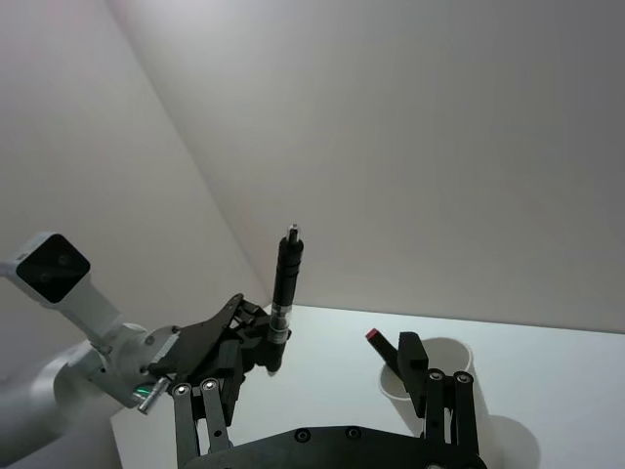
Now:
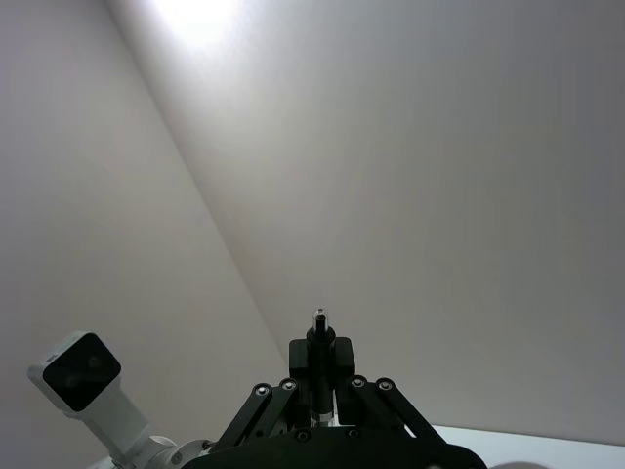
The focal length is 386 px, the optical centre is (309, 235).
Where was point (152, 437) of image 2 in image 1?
[125, 324]
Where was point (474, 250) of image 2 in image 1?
[425, 160]
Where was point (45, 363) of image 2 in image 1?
[17, 261]
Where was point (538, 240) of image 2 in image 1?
[482, 154]
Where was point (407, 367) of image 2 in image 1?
[358, 265]
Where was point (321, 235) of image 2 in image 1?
[282, 139]
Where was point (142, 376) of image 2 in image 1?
[107, 273]
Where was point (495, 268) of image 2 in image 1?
[442, 177]
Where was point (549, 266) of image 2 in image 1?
[488, 178]
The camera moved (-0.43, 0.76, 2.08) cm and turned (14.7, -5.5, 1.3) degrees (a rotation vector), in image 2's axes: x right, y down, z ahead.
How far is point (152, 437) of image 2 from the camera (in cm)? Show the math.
Same point in image 1: (125, 324)
Lens distortion: small
Corrected for the turn = (125, 324) rotated by (-14.7, 5.5, -1.3) degrees = (157, 435)
Shift in x = 157 - 152 = 5 px, too small to triangulate
Depth ≈ 32.1 cm
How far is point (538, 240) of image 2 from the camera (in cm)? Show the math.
Same point in image 1: (482, 154)
Lens distortion: small
Corrected for the turn = (482, 154) rotated by (-14.7, 5.5, -1.3) degrees = (523, 248)
Shift in x = 523 - 538 = -15 px
Pixels from centre = 523 - 309 = 214 px
Depth = (focal length * move right - pixels from centre * move ahead) / shift = (386 * (-0.43) - 214 * 2.08) / (-15) = (-165.98 - 445.12) / (-15) = -611.1 / (-15) = 40.7 cm
